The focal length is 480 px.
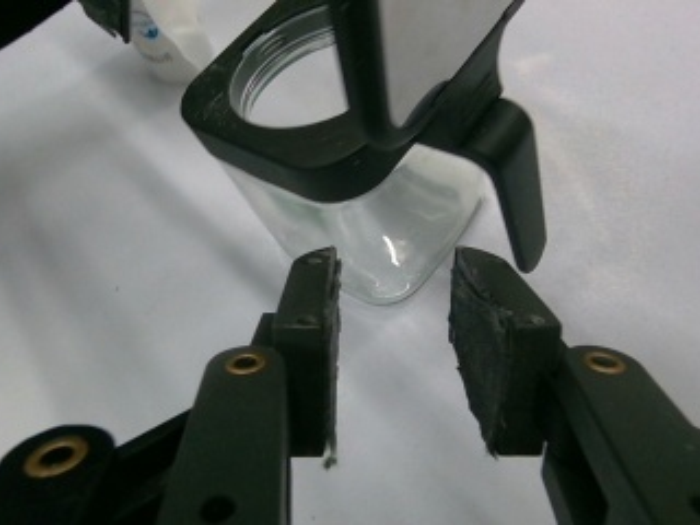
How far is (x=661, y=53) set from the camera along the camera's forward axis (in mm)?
203

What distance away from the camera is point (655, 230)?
162 mm

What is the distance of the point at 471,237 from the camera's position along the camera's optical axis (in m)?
0.184

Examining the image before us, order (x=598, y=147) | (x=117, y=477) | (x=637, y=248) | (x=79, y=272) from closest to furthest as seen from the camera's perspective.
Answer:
(x=117, y=477) < (x=637, y=248) < (x=598, y=147) < (x=79, y=272)

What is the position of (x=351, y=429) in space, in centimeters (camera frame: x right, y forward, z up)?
(0.0, 15.7, -5.6)

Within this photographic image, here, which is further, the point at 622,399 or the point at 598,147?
the point at 598,147

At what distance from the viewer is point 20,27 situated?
0.429m

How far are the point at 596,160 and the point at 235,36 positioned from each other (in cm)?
24.7

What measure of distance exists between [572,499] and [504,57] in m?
0.217

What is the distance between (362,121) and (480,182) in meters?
0.128

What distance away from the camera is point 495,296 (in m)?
0.082

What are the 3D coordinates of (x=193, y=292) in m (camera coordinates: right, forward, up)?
(-0.068, 0.209, -0.013)

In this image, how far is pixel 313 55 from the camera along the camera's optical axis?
0.540 ft

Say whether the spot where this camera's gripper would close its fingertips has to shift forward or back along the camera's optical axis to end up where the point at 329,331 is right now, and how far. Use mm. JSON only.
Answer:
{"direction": "back", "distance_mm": 34}

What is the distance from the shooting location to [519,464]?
0.137 m

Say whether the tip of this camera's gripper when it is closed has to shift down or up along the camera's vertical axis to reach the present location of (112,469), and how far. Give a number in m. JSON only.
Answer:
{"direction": "down", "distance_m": 0.017}

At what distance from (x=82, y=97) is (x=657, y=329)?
1.196 feet

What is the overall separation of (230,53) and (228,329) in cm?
10.3

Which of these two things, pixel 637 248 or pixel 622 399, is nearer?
pixel 622 399

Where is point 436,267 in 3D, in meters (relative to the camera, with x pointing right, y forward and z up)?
(0.033, 0.180, -0.002)

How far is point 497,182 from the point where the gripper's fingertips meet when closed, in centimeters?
3.8

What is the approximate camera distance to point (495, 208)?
18.7 cm

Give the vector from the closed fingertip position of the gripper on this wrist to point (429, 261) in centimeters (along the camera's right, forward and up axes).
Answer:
(2.0, 7.0, 0.9)

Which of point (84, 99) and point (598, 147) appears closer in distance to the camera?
point (598, 147)

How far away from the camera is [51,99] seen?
34.3 centimetres

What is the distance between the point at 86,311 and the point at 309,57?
0.155 metres

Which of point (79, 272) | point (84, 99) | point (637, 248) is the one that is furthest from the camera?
point (84, 99)
